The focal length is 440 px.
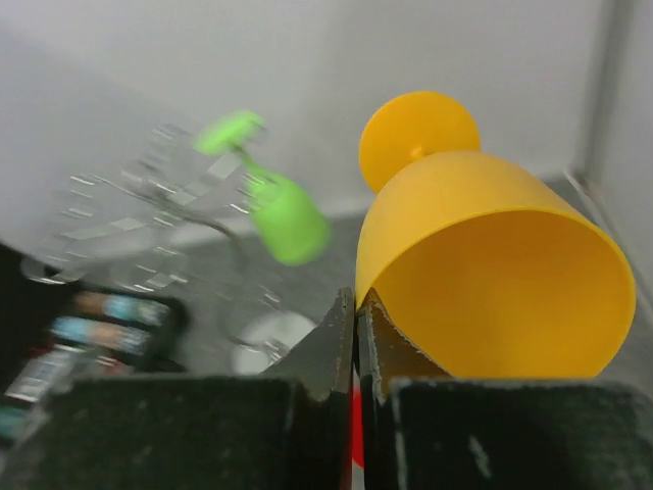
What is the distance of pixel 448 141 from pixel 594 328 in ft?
0.502

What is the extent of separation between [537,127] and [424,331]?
67.4cm

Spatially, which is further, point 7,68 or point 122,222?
point 122,222

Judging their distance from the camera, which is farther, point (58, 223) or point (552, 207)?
point (58, 223)

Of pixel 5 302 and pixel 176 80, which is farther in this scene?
pixel 5 302

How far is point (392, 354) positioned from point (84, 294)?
2.837 ft

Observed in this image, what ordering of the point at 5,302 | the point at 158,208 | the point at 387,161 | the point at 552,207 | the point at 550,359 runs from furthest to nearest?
1. the point at 158,208
2. the point at 5,302
3. the point at 387,161
4. the point at 550,359
5. the point at 552,207

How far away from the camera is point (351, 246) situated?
31.04 inches

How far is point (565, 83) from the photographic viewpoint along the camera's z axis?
2.158 feet

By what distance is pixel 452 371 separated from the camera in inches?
6.35

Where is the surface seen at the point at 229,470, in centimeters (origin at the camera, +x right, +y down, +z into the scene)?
(-0.7, 1.5, 3.1)

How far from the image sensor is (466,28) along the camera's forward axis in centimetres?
61.2

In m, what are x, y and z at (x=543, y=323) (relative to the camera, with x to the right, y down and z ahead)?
(0.080, 0.029, 0.156)

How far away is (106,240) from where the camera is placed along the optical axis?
97.3 centimetres

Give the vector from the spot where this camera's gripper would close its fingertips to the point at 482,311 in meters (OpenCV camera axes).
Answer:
(0.053, 0.010, 0.026)

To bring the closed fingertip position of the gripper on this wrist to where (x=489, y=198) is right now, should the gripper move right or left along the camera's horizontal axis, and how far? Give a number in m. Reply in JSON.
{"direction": "right", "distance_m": 0.034}

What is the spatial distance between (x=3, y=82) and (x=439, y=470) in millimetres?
892

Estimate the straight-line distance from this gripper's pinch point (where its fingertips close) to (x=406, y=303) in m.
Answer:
0.036

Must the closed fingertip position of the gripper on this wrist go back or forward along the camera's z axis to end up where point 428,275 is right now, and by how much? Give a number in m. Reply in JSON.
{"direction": "forward", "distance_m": 0.034}

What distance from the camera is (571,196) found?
719 millimetres

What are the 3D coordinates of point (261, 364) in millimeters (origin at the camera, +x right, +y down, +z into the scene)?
(-93, 176, 657)

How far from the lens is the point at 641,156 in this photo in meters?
0.591

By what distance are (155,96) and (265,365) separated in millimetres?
456

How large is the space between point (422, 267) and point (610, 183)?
69.2 centimetres

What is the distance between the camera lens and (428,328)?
0.174m

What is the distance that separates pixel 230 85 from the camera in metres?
0.701

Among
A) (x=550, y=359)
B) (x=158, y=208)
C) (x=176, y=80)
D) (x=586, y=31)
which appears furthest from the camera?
(x=158, y=208)
